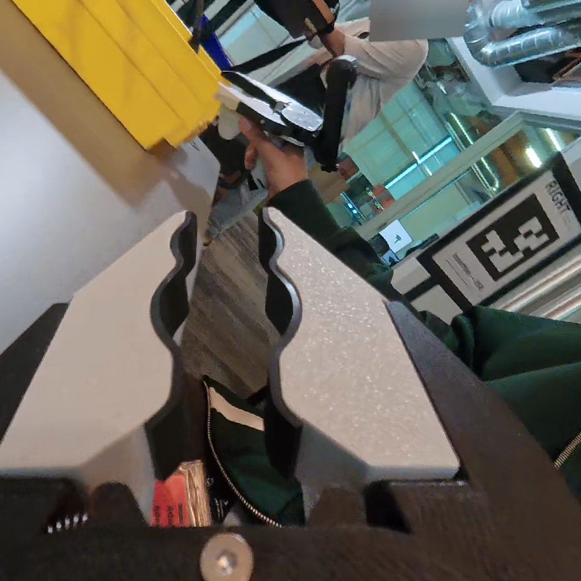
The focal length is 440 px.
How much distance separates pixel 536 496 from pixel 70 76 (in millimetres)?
456

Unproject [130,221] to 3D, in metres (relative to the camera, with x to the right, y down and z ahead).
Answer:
(-0.118, -0.052, 0.308)

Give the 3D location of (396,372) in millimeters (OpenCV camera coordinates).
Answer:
(18, 14, 83)

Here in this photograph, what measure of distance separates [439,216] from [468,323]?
445.0 cm

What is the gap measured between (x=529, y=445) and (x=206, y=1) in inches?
76.59

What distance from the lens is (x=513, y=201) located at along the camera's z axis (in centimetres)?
91.4

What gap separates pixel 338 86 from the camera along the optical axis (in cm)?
49.4

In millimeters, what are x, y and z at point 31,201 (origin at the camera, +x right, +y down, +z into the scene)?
(-139, -48, 219)

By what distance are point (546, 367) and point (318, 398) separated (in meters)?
0.398

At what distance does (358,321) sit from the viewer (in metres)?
0.093

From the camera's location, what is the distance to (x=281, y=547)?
5.4cm

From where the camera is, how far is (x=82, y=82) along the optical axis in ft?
1.306

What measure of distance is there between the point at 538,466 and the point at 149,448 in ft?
0.187

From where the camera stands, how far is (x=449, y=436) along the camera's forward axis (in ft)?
0.242

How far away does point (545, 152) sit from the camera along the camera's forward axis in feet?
13.708

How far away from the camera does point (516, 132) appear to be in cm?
399.9

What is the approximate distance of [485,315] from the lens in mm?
557
